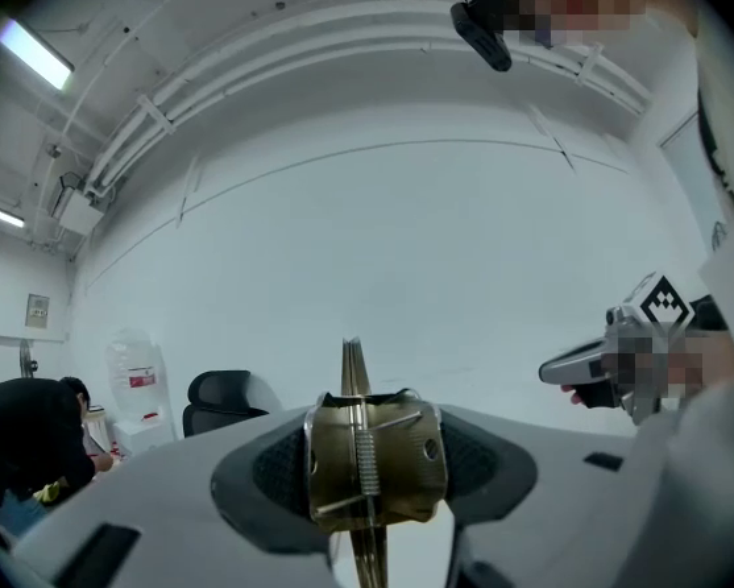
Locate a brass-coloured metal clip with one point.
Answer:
[373,464]

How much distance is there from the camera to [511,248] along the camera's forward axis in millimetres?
704

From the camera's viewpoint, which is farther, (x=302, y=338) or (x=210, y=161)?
(x=210, y=161)

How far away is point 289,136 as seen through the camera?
1.042 metres

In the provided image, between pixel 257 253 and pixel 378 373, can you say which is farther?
pixel 257 253

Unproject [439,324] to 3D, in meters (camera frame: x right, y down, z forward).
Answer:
(0.266, 0.113, 0.697)

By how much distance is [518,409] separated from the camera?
57.7 cm

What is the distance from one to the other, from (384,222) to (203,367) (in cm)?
114.4

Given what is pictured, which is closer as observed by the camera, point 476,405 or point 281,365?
point 476,405

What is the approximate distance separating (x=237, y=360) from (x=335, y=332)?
0.503m

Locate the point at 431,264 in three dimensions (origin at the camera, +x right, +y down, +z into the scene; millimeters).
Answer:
(250, -117, 746)

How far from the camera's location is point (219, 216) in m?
0.995

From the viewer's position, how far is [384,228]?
2.641ft

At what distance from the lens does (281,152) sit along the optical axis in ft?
3.327

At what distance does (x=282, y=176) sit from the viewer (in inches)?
37.84

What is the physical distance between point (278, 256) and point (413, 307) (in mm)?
632

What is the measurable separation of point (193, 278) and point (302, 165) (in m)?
0.888

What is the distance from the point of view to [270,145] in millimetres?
1054
